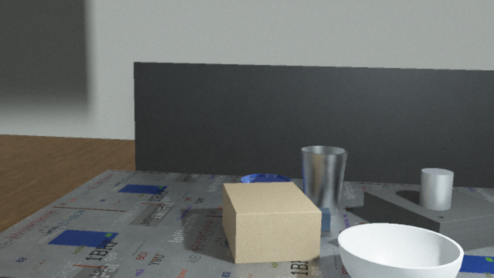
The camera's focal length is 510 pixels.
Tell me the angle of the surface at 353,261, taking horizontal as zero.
81°
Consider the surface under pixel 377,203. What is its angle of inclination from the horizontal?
90°
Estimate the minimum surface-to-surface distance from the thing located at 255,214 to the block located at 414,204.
12.5cm
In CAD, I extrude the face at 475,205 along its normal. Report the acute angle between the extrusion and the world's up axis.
0°
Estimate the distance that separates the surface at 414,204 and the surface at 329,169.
14.5cm
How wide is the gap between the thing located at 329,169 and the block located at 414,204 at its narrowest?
4.1cm
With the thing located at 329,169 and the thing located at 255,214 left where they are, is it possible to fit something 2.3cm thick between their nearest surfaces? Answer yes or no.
Yes
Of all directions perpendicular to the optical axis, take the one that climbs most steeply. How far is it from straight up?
10°
